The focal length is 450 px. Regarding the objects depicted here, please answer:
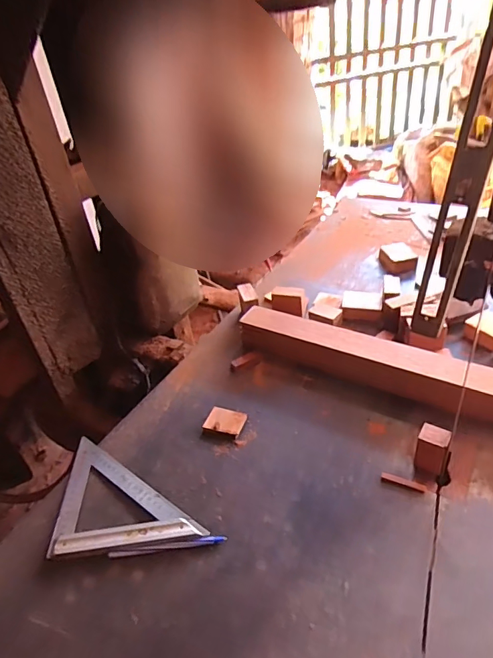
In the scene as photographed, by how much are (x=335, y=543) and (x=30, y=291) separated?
0.63 metres

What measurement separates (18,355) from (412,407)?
0.94 meters

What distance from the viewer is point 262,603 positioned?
0.47 meters

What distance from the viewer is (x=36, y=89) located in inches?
28.21

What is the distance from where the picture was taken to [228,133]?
1930 millimetres

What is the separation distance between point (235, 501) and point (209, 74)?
1.70 m

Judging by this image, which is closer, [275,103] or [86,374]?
[86,374]

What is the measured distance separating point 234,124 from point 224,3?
432 mm

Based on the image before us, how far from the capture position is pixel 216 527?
1.783ft

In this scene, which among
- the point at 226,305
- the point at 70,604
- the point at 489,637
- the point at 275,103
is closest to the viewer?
the point at 489,637

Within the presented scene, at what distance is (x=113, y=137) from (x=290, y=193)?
124.6 centimetres

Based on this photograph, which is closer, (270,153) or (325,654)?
(325,654)

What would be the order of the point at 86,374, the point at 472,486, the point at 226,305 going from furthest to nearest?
the point at 226,305 > the point at 86,374 > the point at 472,486

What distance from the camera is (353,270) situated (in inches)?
39.41

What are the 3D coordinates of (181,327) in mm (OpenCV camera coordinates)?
(-171, -4, 1178)

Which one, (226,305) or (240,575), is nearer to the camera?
(240,575)

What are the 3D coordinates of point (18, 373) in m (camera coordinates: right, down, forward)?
(-0.588, 0.115, 1.162)

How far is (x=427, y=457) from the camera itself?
1.830 ft

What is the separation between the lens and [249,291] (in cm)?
87.1

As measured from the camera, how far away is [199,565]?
0.51 meters

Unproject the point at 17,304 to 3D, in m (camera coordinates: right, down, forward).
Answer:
(-0.391, -0.042, 0.769)

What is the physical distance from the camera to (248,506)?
0.56 meters

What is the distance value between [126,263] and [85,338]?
0.583ft
